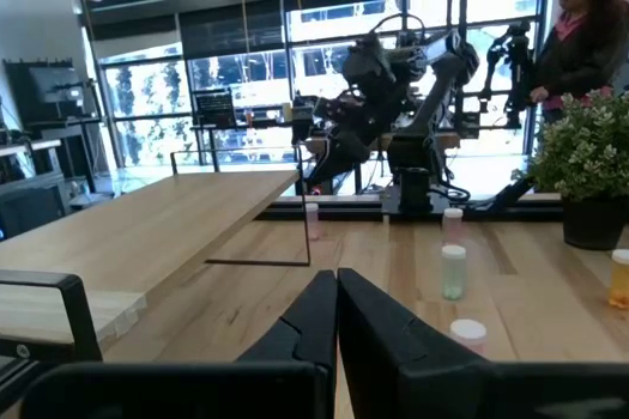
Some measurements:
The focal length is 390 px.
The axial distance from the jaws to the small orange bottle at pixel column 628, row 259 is 27 centimetres.
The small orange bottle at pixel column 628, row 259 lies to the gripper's right.
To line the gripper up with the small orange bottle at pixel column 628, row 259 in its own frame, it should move 33 centimetres to the right and 12 centimetres down.
